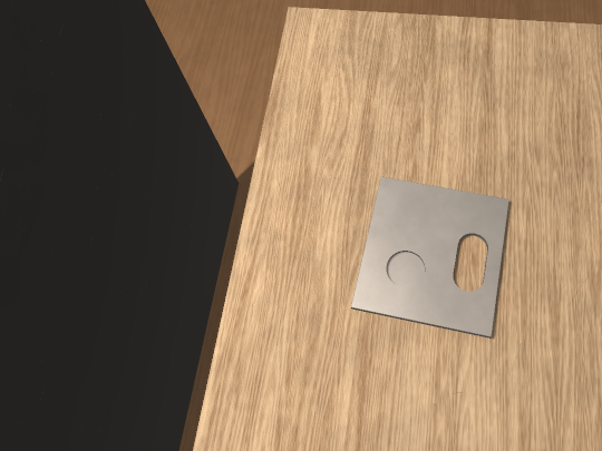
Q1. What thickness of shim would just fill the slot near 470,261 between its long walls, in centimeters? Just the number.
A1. 3.9

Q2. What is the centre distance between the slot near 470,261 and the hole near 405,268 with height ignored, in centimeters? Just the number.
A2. 8.3

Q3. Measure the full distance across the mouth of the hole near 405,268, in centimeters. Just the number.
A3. 4.9

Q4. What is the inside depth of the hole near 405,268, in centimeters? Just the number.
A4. 0.5

